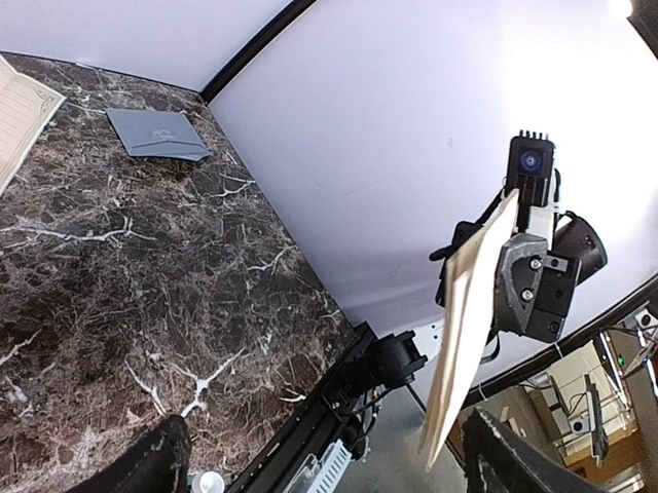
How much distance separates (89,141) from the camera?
17.11 inches

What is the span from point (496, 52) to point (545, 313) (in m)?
0.649

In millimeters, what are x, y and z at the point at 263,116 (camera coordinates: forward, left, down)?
(841, 143, -330)

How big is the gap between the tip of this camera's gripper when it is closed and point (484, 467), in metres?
0.046

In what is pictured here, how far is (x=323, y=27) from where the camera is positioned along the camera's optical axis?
74.4 centimetres

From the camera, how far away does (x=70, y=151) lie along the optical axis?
0.394 metres

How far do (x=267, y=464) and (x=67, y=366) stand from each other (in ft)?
0.863

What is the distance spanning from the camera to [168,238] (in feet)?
1.554

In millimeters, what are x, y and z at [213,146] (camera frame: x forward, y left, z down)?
(723, 233, -220)

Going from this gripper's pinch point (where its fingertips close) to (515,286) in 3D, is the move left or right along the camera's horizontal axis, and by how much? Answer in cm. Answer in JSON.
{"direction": "right", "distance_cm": 12.2}

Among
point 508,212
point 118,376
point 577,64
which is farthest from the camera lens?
point 577,64

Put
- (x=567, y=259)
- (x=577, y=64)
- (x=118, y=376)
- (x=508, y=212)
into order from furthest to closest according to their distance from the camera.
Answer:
1. (x=577, y=64)
2. (x=118, y=376)
3. (x=567, y=259)
4. (x=508, y=212)

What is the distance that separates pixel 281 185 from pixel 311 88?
0.247m

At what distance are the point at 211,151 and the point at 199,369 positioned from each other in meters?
0.476

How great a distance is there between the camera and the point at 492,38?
601 mm

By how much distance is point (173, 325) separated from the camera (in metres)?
0.401

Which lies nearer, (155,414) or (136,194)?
(155,414)

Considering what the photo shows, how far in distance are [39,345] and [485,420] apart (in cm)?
35.5

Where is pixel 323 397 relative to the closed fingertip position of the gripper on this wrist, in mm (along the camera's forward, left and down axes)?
(440, -2, 187)

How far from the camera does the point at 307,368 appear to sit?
55.8 cm

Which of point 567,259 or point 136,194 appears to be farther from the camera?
point 136,194

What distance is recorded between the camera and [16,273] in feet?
0.862

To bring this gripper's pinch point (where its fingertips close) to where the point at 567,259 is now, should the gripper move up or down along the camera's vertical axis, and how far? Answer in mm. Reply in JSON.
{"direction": "up", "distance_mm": 46}

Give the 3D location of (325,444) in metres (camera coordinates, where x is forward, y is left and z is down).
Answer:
(0.476, -0.008, 0.296)

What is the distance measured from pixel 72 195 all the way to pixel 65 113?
0.534 feet

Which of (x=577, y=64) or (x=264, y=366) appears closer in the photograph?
(x=264, y=366)

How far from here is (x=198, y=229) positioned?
539 mm
